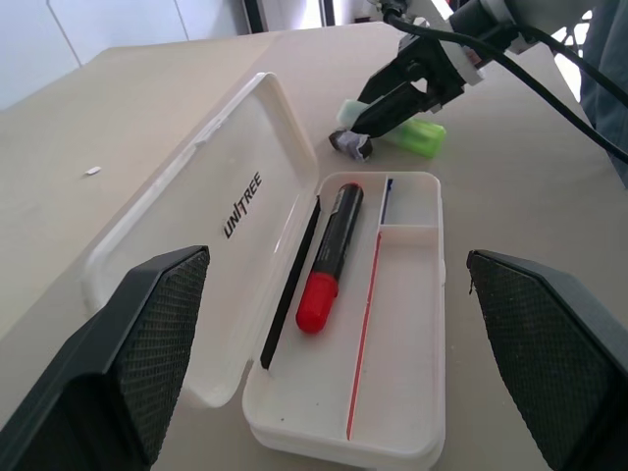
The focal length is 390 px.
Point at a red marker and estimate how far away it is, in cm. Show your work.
Pixel: (321, 288)
Edges: (317, 253), (343, 262)
Span in pixels = √((343 − 317)² + (262 − 253)²) = 28 px
True span ≈ 1.6 cm
Depth = focal length × true span / span in pixels = 390 × 1.6 / 28 = 22.3 cm
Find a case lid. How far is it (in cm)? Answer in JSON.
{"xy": [236, 195], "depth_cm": 20.5}
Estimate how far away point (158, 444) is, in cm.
7.0
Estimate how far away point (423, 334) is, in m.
0.191
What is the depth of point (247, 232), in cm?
21.0
